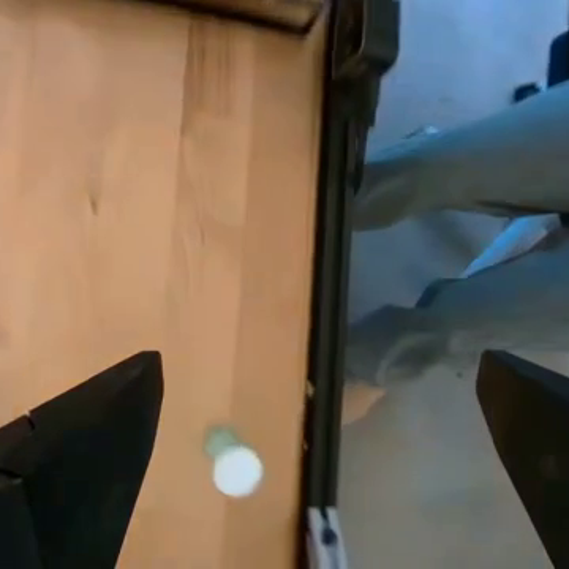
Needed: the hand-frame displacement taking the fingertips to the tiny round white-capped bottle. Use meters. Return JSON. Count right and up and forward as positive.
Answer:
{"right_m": -0.031, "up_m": -0.130, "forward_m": 0.130}
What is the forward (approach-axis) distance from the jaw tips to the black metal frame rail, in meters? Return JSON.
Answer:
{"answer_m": 0.241}
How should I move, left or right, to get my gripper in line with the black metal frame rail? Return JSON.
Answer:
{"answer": "right"}
